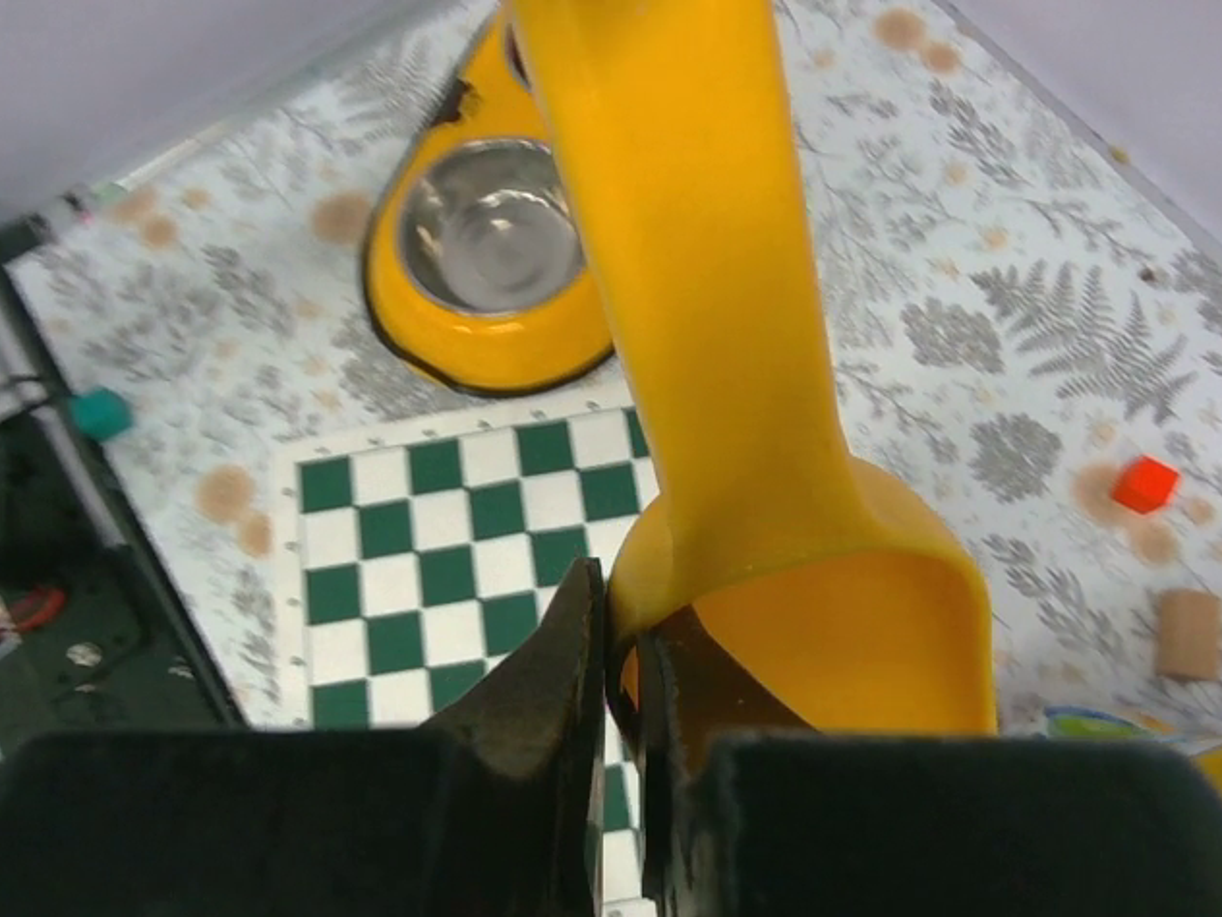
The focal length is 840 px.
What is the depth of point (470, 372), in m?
0.562
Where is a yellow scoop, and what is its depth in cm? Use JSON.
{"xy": [787, 540], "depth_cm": 10.1}
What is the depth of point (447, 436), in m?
0.563
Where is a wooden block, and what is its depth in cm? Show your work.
Position in the image: (1186, 608)
Edge pixels: (1190, 591), (1190, 680)
Size in pixels = 680 - 591 = 89 px
Physical size ≈ 5.1 cm
Distance = focal length * physical size / size in pixels = 840 * 5.1 / 89 = 48.1 cm
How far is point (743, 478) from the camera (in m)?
0.097
